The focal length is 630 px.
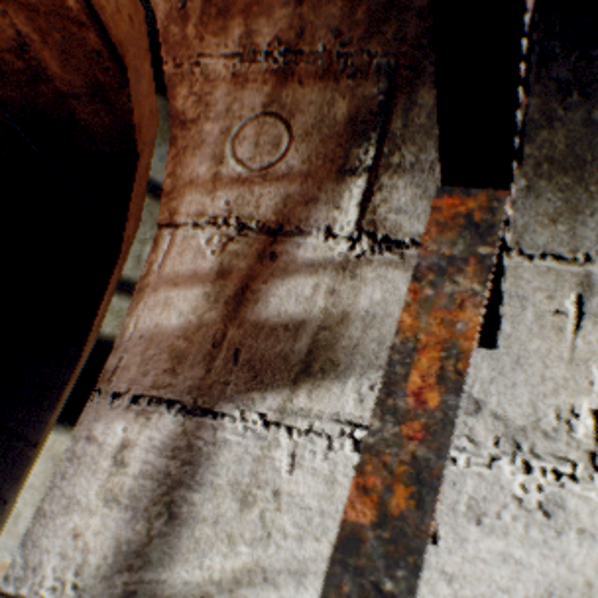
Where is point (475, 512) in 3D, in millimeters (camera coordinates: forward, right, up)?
(761, 225, -275)

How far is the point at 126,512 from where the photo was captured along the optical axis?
2.88 feet

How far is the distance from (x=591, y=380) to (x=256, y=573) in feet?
1.69

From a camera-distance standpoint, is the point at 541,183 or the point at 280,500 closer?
the point at 280,500

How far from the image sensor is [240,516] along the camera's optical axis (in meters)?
0.83

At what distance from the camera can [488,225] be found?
0.63 meters

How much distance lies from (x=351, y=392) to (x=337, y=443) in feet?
0.27

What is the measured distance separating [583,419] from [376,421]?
1.33 feet

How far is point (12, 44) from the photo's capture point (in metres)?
2.16

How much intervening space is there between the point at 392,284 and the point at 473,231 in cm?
36

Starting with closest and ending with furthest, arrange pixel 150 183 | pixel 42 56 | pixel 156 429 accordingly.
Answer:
1. pixel 156 429
2. pixel 150 183
3. pixel 42 56

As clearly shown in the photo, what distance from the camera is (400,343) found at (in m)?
0.58

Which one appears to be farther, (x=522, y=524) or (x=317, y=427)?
(x=317, y=427)

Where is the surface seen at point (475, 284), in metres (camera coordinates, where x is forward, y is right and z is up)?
(0.60, 0.17, 0.01)

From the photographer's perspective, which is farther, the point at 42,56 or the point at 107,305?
the point at 42,56

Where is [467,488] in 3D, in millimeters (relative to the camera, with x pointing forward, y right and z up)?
(781, 220, -250)

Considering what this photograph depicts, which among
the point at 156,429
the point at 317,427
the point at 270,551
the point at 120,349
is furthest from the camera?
the point at 120,349

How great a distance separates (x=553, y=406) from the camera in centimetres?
82

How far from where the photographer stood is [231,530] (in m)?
0.82

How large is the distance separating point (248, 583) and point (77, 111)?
195cm

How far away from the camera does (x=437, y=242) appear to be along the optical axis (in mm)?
636

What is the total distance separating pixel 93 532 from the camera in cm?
87

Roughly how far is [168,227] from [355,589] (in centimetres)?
85
